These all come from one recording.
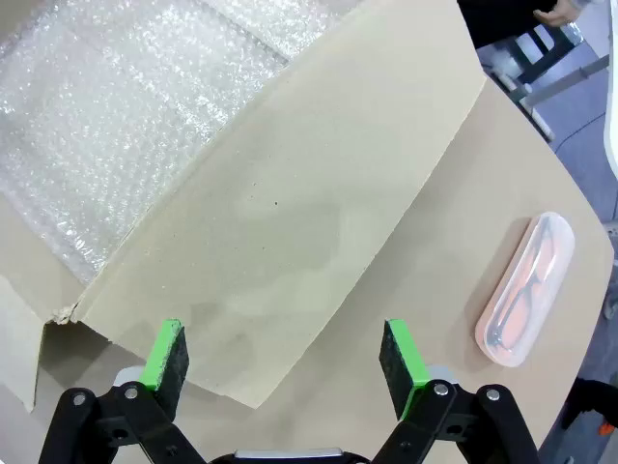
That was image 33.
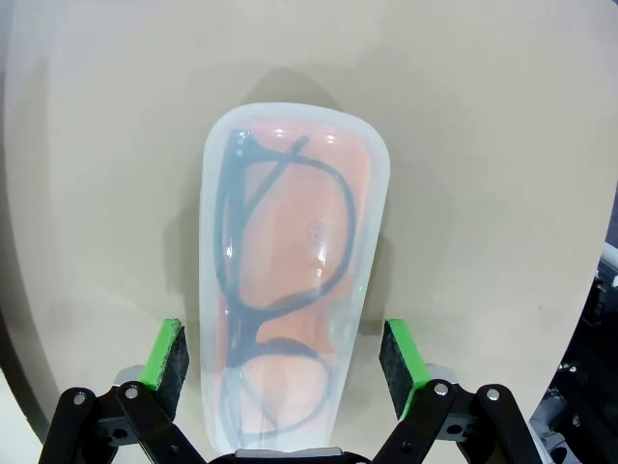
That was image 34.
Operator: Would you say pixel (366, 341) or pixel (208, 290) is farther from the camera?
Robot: Pixel (366, 341)
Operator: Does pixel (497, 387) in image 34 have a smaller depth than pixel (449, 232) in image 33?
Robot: Yes
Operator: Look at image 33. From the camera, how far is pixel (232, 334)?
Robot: 0.179 m
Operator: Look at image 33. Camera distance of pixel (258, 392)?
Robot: 0.201 m
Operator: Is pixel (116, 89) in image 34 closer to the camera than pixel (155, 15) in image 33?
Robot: Yes
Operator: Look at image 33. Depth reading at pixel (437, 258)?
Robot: 0.278 m
